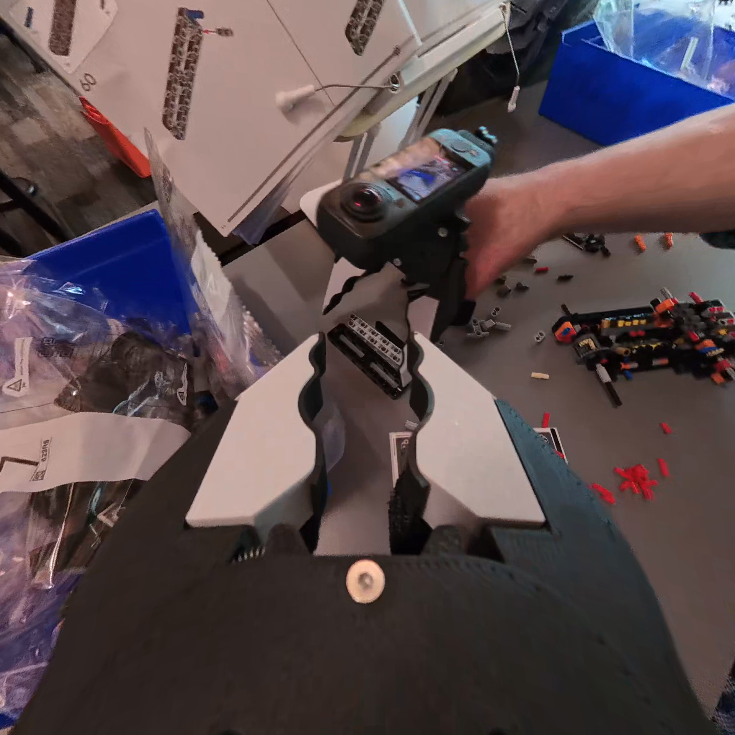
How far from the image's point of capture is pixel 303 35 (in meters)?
0.20

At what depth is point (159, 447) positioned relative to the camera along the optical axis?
19.9cm

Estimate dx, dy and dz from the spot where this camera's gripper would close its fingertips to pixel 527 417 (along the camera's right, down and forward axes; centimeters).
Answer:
(15.7, 6.4, 15.0)

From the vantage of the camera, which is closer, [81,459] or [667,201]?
[81,459]

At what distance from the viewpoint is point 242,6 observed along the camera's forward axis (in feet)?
0.64

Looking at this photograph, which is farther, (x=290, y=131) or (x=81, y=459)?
(x=290, y=131)

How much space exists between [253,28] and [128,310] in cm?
25.4

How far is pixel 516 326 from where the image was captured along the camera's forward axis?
0.35m

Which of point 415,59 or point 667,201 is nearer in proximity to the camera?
point 667,201

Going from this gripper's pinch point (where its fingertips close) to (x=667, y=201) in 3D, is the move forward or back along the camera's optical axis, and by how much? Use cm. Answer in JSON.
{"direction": "forward", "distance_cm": 5.6}

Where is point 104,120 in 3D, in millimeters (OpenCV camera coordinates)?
(-1286, -1207, 1509)

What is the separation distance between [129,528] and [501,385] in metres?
0.32

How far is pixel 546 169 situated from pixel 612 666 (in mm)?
269

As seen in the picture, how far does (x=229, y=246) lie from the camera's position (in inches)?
15.96

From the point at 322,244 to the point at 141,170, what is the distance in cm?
190.1

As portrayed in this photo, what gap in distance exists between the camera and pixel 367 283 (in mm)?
379

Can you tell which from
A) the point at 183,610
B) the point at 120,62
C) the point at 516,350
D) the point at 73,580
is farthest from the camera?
the point at 516,350

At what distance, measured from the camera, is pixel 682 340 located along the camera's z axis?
32.2cm

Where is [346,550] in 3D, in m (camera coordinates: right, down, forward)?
(-0.017, 0.149, 0.251)

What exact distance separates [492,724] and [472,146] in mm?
221

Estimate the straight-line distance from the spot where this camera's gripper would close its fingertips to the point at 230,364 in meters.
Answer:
0.10

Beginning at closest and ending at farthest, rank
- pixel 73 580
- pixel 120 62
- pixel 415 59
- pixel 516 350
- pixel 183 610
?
pixel 183 610 < pixel 73 580 < pixel 120 62 < pixel 415 59 < pixel 516 350

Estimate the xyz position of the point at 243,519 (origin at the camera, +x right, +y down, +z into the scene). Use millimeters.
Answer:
(-25, 31, 62)

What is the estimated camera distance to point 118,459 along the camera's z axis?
181mm

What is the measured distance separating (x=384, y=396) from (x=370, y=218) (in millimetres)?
194

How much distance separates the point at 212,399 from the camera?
275 millimetres

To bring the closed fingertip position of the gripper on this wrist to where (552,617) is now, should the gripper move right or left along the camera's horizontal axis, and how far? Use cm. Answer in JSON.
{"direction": "right", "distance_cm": 2.7}
